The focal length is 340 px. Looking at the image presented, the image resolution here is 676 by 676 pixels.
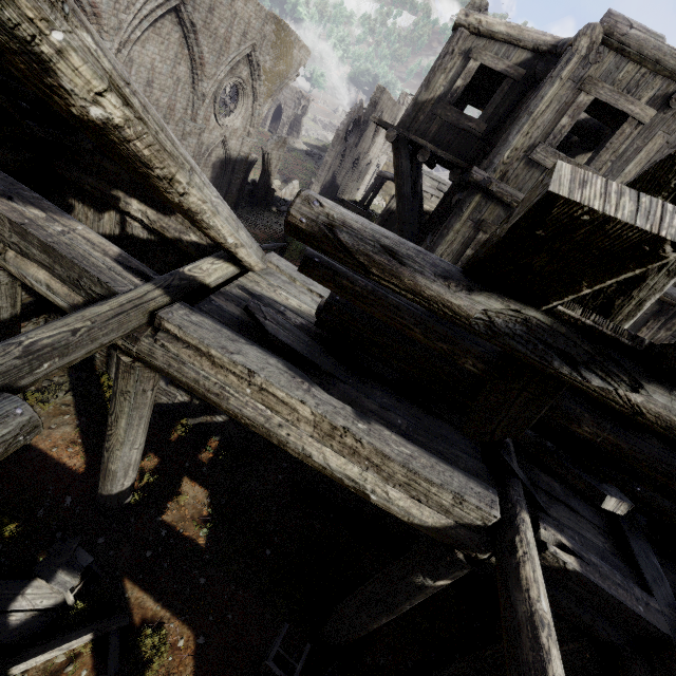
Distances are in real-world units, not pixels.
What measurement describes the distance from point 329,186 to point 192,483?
94.7 feet

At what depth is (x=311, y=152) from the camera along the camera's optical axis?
45594mm

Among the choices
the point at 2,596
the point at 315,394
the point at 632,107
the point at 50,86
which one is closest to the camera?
the point at 50,86

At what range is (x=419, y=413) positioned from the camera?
4586 millimetres

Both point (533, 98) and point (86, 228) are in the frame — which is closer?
point (86, 228)

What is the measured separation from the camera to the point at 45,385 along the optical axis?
809 cm

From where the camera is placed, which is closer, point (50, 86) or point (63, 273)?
point (50, 86)

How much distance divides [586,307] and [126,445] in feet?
19.8

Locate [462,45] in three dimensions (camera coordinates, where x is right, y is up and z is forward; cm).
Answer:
(292, 686, 794)

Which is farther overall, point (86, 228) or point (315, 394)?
point (86, 228)

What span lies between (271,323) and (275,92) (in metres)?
17.9

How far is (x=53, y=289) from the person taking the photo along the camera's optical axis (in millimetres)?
3920

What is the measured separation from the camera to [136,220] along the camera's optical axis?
20.6ft

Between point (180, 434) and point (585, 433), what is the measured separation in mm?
8586

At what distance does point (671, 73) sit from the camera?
18.4 ft

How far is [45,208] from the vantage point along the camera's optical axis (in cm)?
411

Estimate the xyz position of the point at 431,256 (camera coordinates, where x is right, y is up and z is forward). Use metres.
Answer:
(0.41, 0.36, 1.50)

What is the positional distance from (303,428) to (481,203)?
601 cm

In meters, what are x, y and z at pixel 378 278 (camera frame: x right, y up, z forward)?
(0.19, 0.27, 1.55)

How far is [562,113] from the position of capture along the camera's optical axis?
621 centimetres

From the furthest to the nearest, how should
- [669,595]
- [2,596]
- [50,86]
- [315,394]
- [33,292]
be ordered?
[33,292], [2,596], [669,595], [315,394], [50,86]

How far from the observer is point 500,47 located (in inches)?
307

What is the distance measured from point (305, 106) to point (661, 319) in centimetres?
5070
